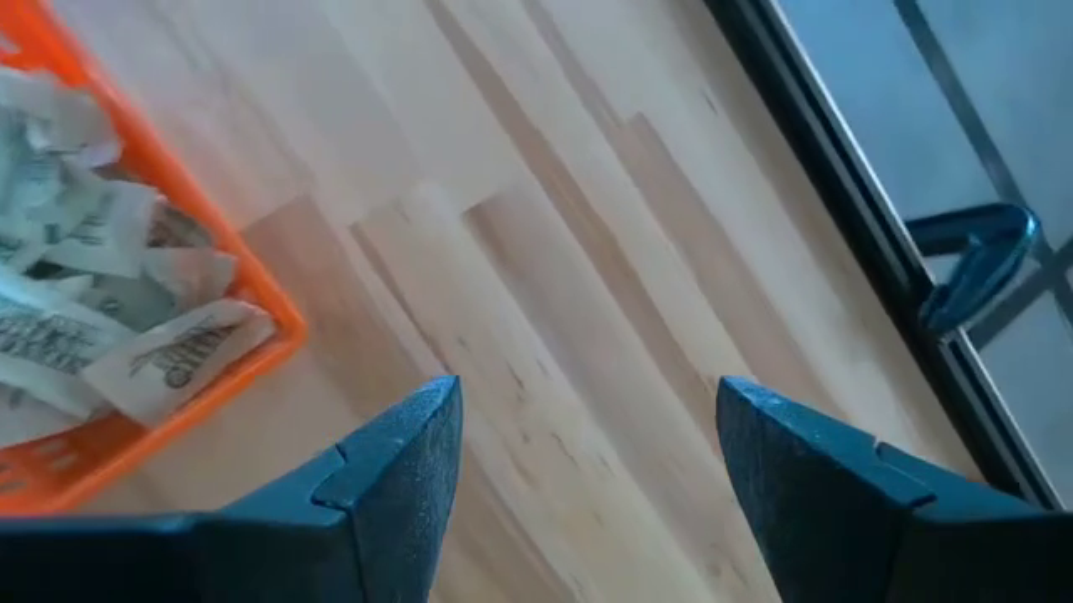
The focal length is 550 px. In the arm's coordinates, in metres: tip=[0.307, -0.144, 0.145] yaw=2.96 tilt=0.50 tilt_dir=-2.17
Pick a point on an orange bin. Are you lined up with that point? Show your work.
Orange bin: pixel (64, 466)
Going straight down, the gripper lands at: (496, 372)
Gap right in the picture ≈ -0.169 m
Gap up in the picture ≈ -0.035 m
Picture right, in the arm's axes = (cos(yaw), sin(yaw)) = (cos(2.96), sin(2.96)) = (-0.984, 0.181)
Picture up, in the arm's axes = (-sin(yaw), cos(yaw)) = (-0.181, -0.984)
Move = gap right * picture right + gap up * picture up = -0.169 * (-0.984, 0.181) + (-0.035) * (-0.181, -0.984) = (0.173, 0.004) m
Target = tip + move = (0.307, -0.144) + (0.173, 0.004) = (0.480, -0.140) m
Distance to move = sqrt(0.173^2 + 0.004^2) = 0.173 m
Lined up (within 0.02 m)? 0.173 >= 0.02, so no
